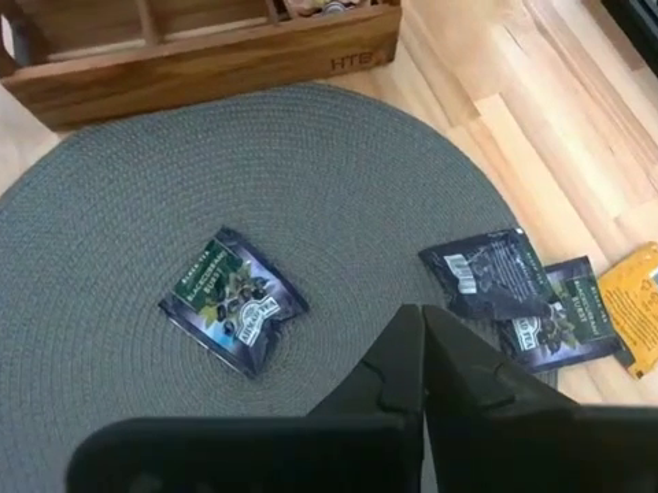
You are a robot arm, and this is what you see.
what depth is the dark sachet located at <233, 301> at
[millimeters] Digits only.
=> 261
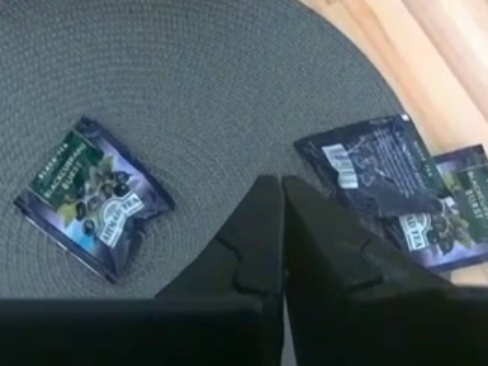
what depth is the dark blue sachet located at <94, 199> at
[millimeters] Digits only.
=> 264
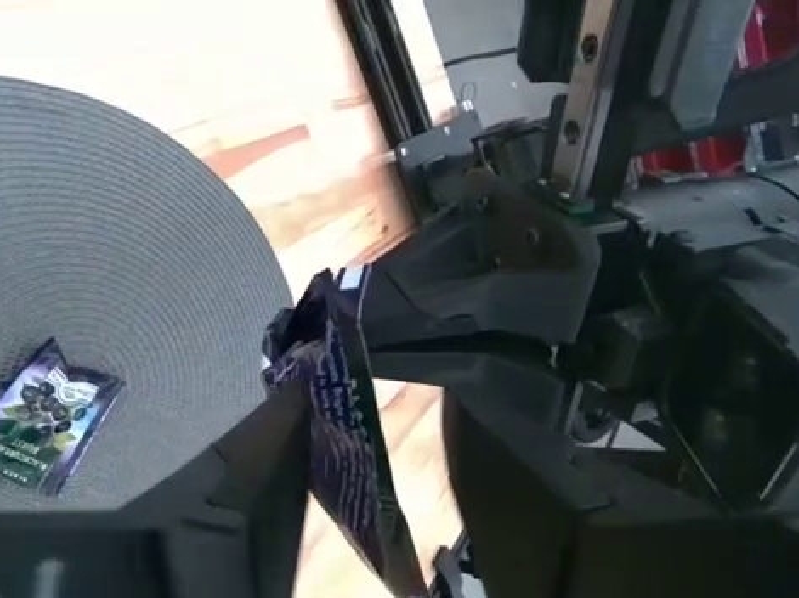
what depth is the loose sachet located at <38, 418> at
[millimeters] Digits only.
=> 303
